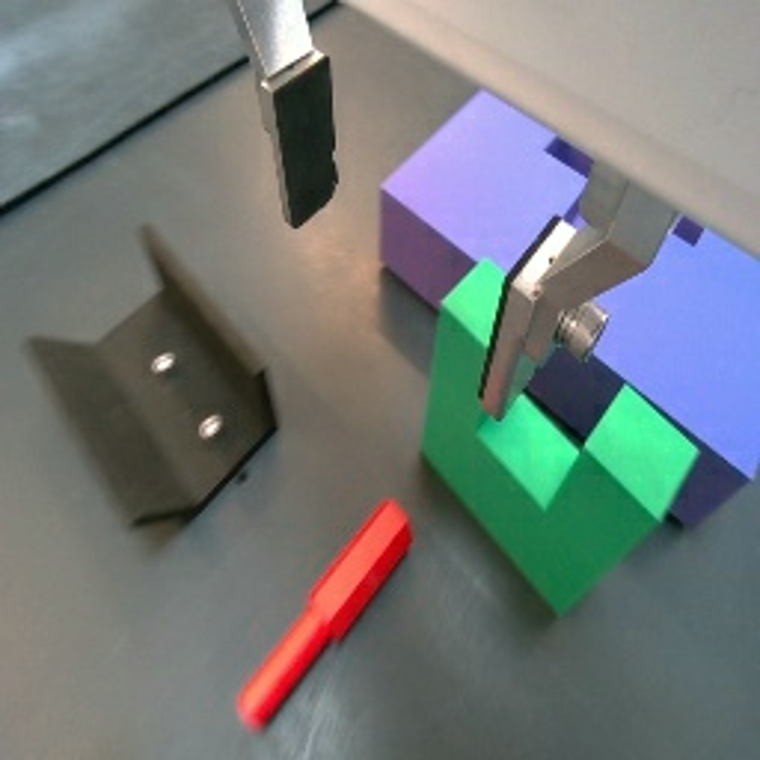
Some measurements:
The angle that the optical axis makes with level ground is 56 deg.
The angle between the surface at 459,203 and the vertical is 89 deg.
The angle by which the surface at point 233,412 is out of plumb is 89 deg.
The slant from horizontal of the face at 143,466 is 52 deg.
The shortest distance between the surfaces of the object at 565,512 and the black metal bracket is 0.084 m.
